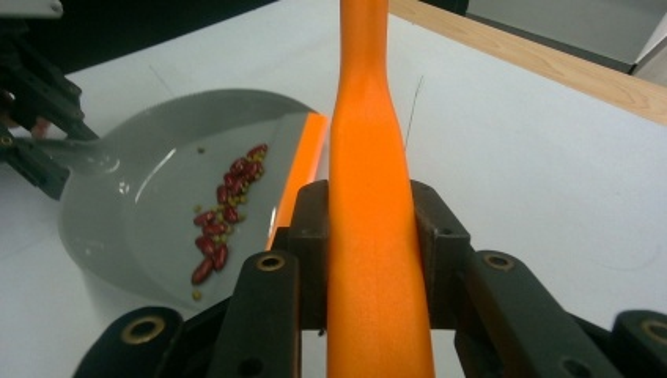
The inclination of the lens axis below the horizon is 50 degrees.
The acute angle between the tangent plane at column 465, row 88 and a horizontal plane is 0 degrees.
